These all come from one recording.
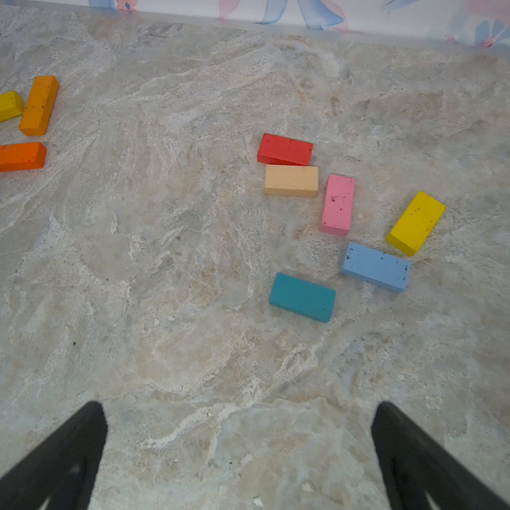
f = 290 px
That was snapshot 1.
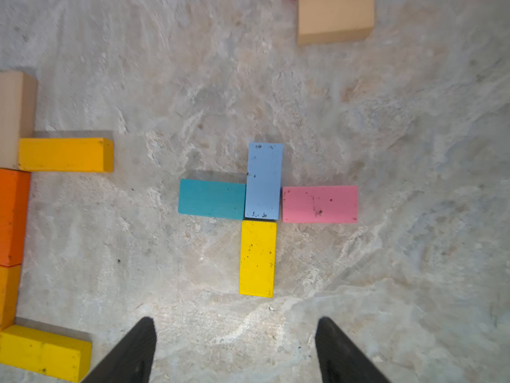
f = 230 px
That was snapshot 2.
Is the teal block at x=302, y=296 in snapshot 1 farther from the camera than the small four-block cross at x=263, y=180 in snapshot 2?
Yes.

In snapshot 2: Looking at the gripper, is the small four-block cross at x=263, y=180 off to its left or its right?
right

